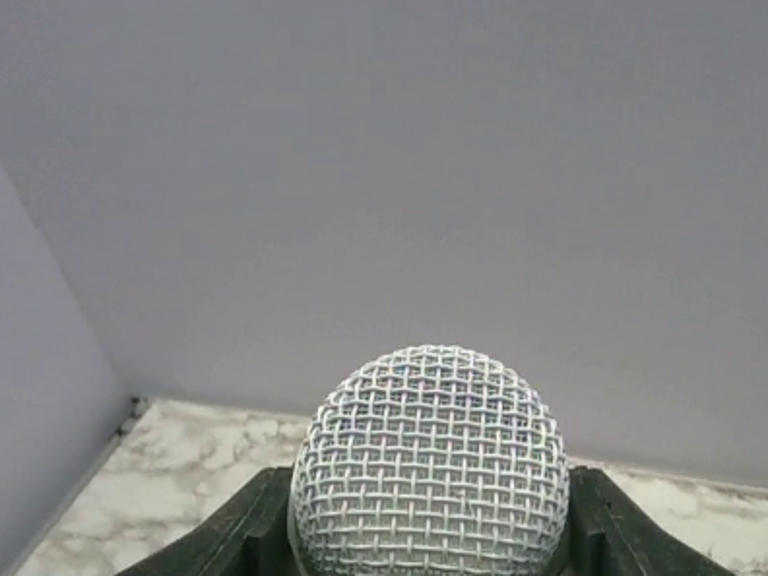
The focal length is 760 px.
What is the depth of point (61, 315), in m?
0.883
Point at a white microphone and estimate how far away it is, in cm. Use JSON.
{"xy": [427, 524], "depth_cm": 10.4}
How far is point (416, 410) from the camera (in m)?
0.110
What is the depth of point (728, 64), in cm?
53.4
